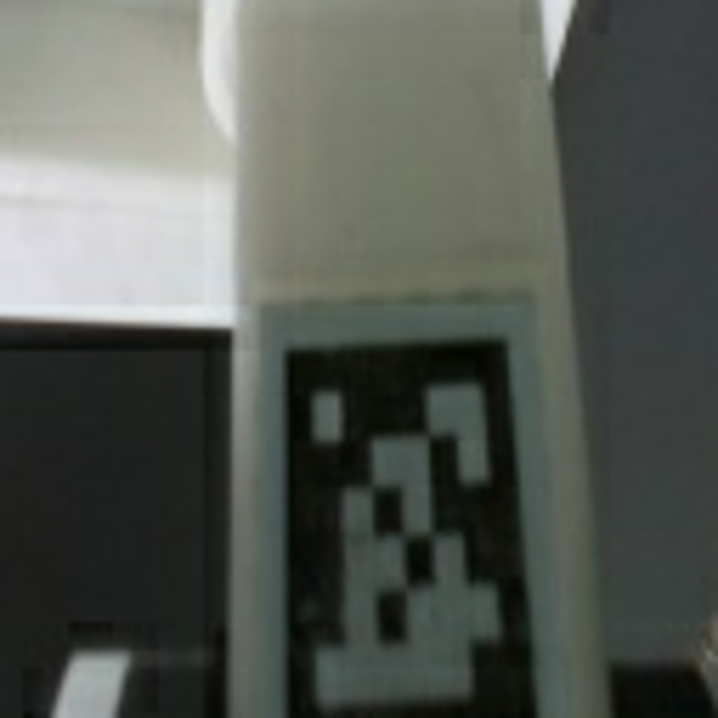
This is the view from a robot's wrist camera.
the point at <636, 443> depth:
27.6 cm
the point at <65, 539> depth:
27.1 cm
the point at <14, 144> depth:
15.8 cm
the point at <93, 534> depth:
27.2 cm
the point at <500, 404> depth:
7.7 cm
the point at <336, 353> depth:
7.8 cm
